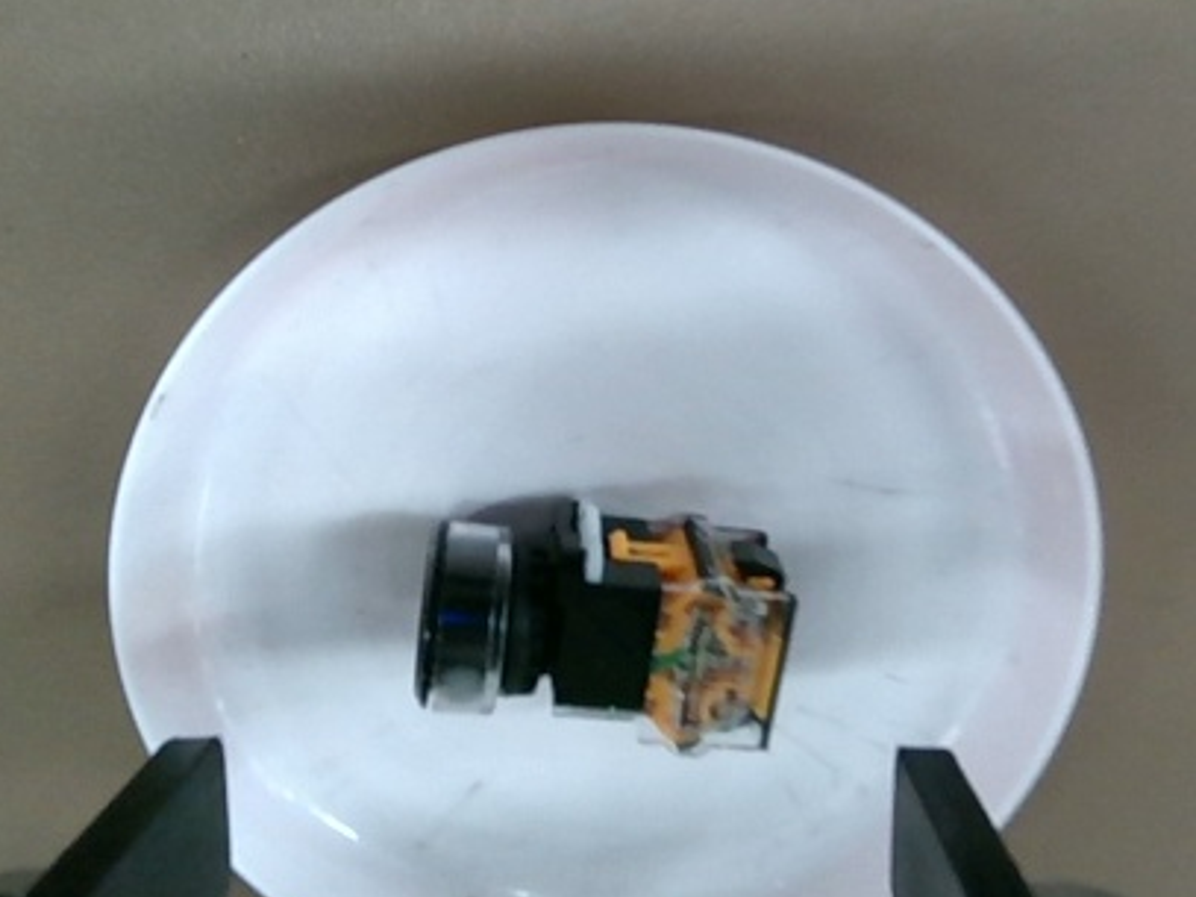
If the plate near (642, 319) rested centered on top of the component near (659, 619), would it hide the component from a camera looking straight down?
Yes.
In a largest-first ranking, would it be wrong to place the plate near (642, 319) ahead of the component?
No.
